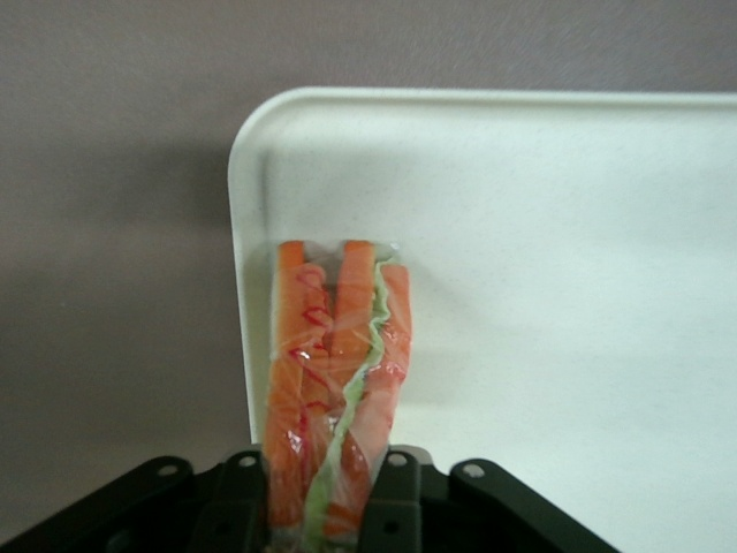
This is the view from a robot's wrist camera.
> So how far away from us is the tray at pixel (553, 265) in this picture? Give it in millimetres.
188 mm, roughly.
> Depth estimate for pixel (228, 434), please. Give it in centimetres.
The camera is 22.7 cm from pixel (228, 434).
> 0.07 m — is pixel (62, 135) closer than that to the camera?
No
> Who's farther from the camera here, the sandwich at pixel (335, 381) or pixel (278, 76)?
I think pixel (278, 76).
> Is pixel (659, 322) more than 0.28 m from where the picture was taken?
No
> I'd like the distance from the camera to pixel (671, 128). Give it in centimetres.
About 16.8 cm.
